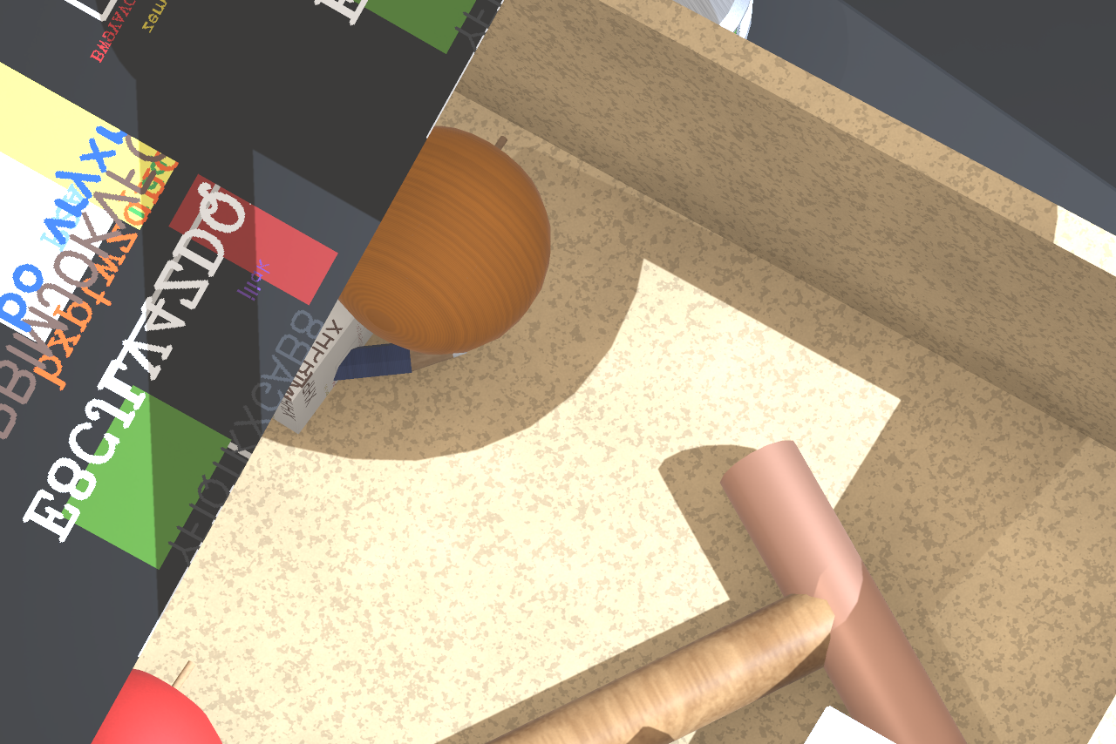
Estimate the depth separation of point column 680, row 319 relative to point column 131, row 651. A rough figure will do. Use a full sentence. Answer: The distance from the camera to point column 680, row 319 exceeds that to point column 131, row 651 by 17cm.
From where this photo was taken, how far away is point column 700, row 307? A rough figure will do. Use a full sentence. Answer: The distance between the camera and point column 700, row 307 comes out to 119cm.
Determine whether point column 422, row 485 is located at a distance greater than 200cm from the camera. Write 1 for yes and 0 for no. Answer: 0
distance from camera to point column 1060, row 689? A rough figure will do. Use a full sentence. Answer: From the lens, point column 1060, row 689 is about 114cm away.
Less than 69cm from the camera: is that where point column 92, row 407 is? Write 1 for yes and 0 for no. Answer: 0
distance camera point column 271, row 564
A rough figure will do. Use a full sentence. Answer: Point column 271, row 564 has a depth from the camera of 116cm.
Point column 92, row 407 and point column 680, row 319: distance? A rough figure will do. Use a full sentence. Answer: The estimated distance from point column 680, row 319 to point column 92, row 407 is 24cm.
